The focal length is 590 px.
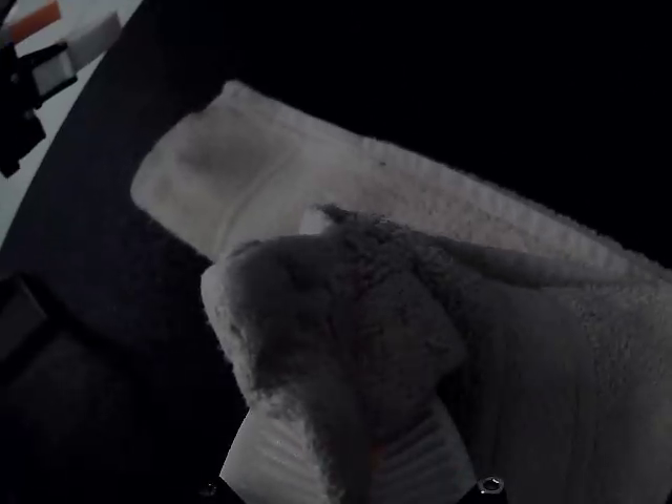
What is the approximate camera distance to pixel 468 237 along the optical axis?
0.221m

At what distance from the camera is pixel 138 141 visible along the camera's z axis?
38.4 centimetres

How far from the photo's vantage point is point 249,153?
28.6 centimetres

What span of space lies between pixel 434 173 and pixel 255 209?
0.295 ft

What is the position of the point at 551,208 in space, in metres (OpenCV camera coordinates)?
(0.081, -0.021, 0.213)

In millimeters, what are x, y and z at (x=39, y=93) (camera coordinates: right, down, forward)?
(-135, -75, 214)

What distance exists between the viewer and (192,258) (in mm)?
314

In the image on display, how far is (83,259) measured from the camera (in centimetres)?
38.1

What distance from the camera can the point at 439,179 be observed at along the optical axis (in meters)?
0.238

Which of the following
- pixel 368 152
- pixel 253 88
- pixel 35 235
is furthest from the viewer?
pixel 35 235

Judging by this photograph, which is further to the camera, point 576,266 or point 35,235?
point 35,235

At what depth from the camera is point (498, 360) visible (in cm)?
15.1

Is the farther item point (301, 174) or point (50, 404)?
point (50, 404)

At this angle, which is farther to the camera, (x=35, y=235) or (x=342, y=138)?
(x=35, y=235)

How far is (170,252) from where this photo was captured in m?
0.326

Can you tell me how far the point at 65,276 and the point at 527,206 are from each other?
332 millimetres

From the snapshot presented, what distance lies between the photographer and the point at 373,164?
256 millimetres

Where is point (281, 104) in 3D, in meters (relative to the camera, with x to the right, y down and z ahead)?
(-0.032, -0.082, 0.289)

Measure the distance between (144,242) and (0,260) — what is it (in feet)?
0.839

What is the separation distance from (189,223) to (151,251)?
0.059 metres

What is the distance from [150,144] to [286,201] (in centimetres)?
15.5

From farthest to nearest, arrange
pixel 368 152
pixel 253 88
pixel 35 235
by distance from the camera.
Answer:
pixel 35 235 > pixel 253 88 > pixel 368 152

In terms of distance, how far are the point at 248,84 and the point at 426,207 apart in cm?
15.8
